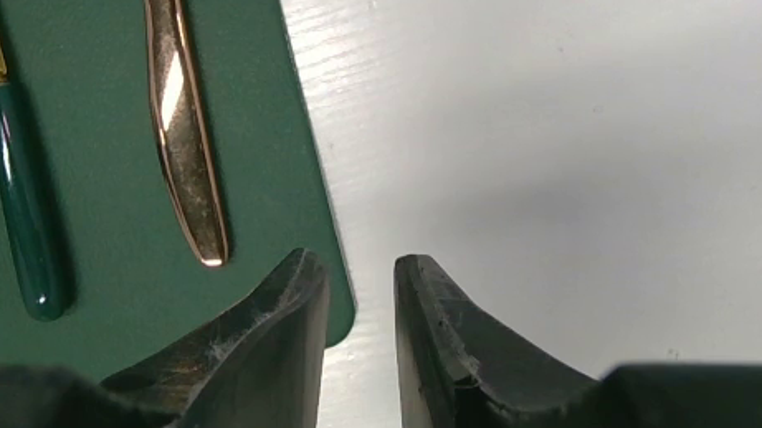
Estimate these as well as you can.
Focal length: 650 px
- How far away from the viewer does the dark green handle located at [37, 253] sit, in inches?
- about 8.6 inches
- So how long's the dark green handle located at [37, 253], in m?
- about 0.080 meters
